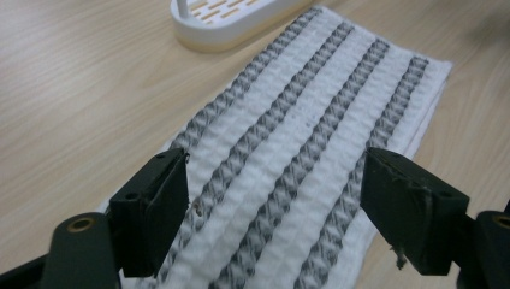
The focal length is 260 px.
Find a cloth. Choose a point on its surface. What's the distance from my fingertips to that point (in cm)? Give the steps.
Where the fingertips would meet: at (277, 161), depth ~ 11.4 cm
Cloth: at (334, 93), depth ~ 20.7 cm
Forward = object depth - fingertip depth = 20.7 - 11.4 = 9.3 cm
Right of the fingertips ~ 5.4 cm
Down from the fingertips ~ -4.8 cm
Total distance = sqrt(forward**2 + right**2 + down**2) = sqrt(9.3**2 + 5.4**2 + (-4.8)**2) = 11.8 cm
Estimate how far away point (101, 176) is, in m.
0.163
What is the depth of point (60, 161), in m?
0.167
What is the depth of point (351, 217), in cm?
15.6
